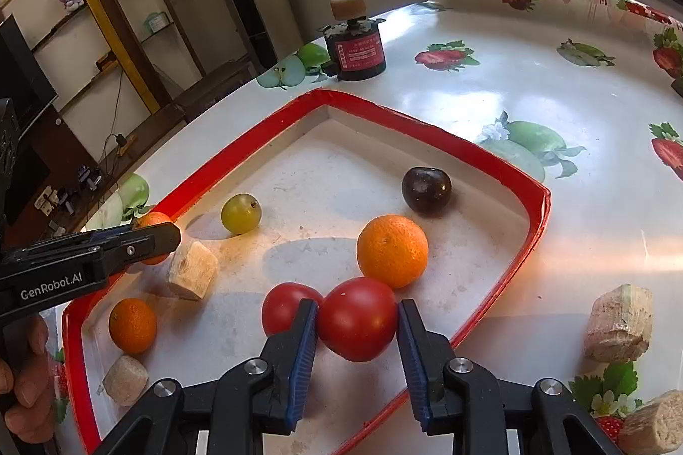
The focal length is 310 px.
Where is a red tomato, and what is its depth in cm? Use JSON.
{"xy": [356, 321], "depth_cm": 10.6}
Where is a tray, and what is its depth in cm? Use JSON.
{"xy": [325, 164], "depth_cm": 22.2}
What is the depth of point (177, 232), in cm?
17.1
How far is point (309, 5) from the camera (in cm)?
155.9
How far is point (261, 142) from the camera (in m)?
0.234
